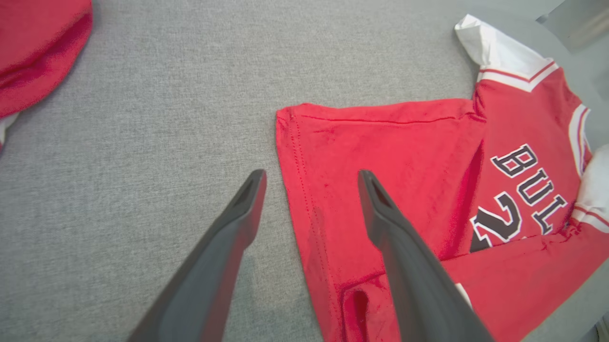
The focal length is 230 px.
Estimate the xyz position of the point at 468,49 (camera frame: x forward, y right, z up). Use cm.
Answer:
(28.6, 20.7, 14.4)

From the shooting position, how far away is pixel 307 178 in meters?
0.166

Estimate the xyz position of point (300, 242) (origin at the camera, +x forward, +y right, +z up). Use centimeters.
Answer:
(15.2, -0.2, -5.2)

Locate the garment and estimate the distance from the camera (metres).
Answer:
[404,156], 0.194 metres

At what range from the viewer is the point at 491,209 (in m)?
0.203

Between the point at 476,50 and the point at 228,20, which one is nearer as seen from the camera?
the point at 228,20

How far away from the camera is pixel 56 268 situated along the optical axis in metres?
0.117

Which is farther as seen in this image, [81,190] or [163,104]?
[163,104]

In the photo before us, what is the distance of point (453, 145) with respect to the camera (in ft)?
0.678

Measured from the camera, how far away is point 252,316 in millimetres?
135

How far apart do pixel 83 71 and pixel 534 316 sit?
0.391 meters

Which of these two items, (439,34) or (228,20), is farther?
(439,34)

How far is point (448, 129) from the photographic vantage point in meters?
0.212

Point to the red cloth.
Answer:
[37,42]

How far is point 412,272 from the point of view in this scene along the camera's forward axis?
6.2 centimetres

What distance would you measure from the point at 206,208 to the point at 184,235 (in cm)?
2.0

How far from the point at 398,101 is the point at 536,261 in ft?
0.604

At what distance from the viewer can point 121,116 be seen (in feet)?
0.497

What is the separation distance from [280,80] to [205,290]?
169 mm
